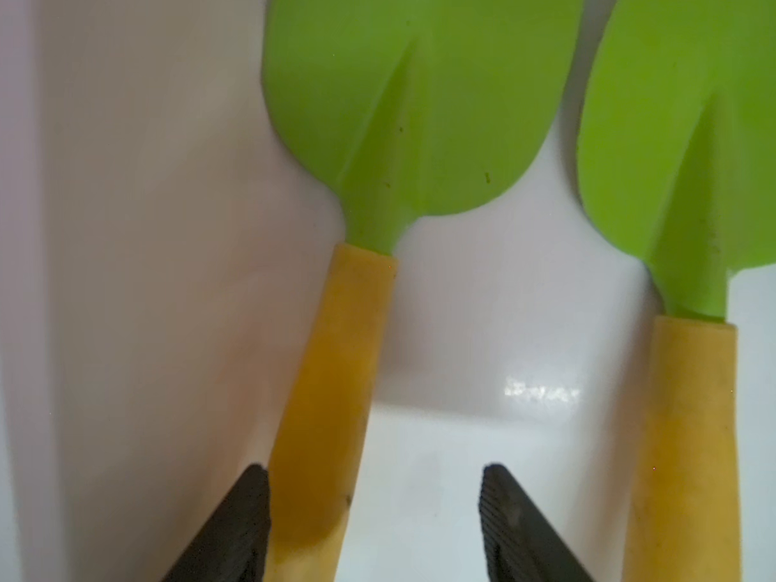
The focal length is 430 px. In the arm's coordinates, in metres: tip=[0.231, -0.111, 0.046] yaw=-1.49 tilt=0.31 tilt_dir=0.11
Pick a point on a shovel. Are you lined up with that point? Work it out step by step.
Shovel: pixel (420, 38)
Going straight down, the gripper lands at: (372, 460)
Offset right in the image ~ 0.011 m
Offset up in the image ~ 0.094 m
Image right, in the arm's axes = (cos(yaw), sin(yaw)) = (cos(-1.49), sin(-1.49)) = (0.081, -0.997)
Image up, in the arm's axes = (-sin(yaw), cos(yaw)) = (0.997, 0.081)
Move = offset right * image right + offset up * image up = 0.011 * (0.081, -0.997) + 0.094 * (0.997, 0.081) = (0.095, -0.003) m
New position = tip + move = (0.231, -0.111) + (0.095, -0.003) = (0.326, -0.114) m
Distance to move = sqrt(0.095**2 + (-0.003)**2) = 0.095 m
Lined up (within 0.02 m)? 0.095 >= 0.02, so no
